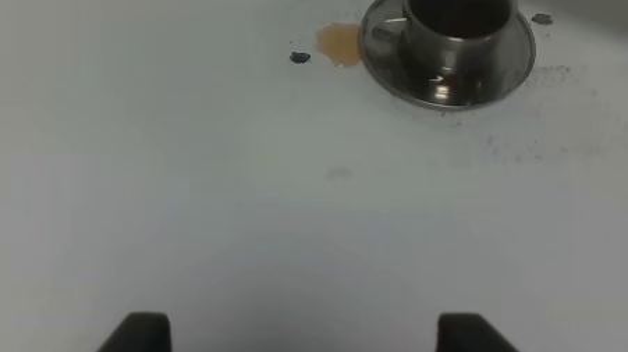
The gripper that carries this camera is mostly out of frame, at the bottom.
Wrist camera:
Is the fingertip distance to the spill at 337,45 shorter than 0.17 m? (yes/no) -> No.
